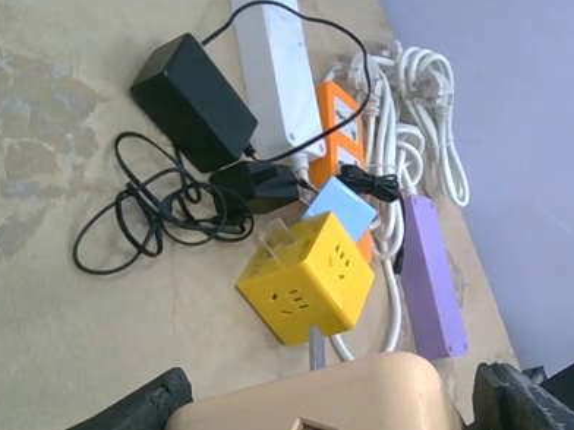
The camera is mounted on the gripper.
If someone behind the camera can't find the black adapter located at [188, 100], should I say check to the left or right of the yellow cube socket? left
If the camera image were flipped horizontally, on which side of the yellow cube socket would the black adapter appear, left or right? right
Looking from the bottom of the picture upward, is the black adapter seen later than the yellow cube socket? yes
